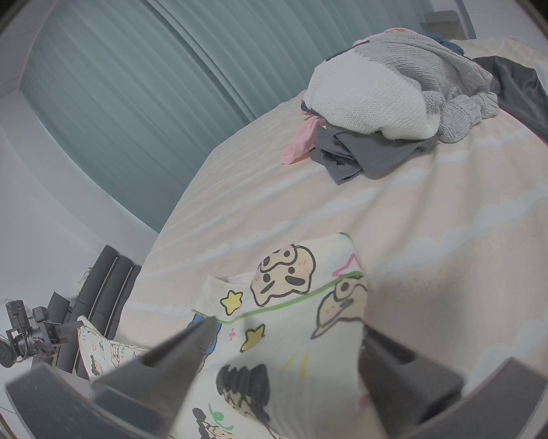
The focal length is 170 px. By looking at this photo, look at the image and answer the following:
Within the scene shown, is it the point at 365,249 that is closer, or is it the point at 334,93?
the point at 365,249

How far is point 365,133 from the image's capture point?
140 millimetres

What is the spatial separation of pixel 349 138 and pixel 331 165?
0.130 feet

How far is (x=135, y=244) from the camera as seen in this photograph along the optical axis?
58.31 inches

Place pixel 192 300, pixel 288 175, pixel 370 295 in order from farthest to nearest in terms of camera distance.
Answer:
pixel 288 175 > pixel 192 300 > pixel 370 295

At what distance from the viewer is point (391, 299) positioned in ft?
0.258

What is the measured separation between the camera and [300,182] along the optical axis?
210 mm

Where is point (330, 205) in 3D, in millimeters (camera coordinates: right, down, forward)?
(54, -14, 157)

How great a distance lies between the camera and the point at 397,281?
0.272 feet

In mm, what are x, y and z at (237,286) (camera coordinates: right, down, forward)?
(-35, 63, 151)

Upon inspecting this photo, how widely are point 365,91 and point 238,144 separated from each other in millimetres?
586

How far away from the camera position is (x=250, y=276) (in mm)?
152

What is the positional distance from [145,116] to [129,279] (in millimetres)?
1474

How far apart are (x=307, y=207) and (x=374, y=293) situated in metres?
0.107

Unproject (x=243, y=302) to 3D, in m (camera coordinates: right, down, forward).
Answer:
(-0.025, 0.069, 0.130)

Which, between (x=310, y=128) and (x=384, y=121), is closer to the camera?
(x=384, y=121)

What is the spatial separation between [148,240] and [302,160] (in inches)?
80.61

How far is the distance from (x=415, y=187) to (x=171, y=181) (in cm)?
172.9

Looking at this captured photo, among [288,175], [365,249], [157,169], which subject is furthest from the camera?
[157,169]

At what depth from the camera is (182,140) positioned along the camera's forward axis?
3.870 ft

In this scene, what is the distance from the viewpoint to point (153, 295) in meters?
0.246

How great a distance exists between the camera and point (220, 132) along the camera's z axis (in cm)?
116.2

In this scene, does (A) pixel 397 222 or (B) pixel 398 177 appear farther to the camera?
(B) pixel 398 177
